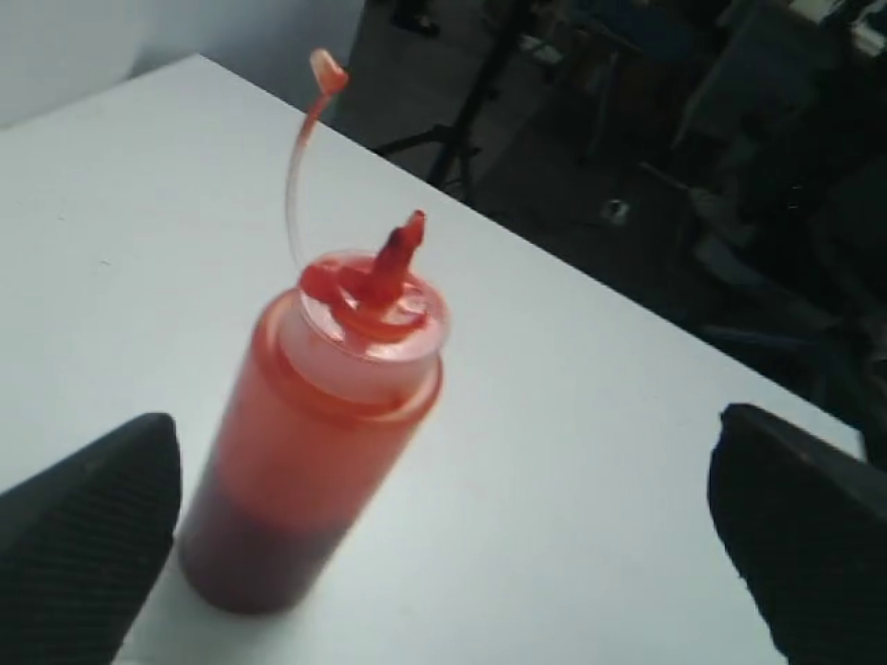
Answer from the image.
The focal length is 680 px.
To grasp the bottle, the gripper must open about 63 mm.
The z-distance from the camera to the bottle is 211 mm.
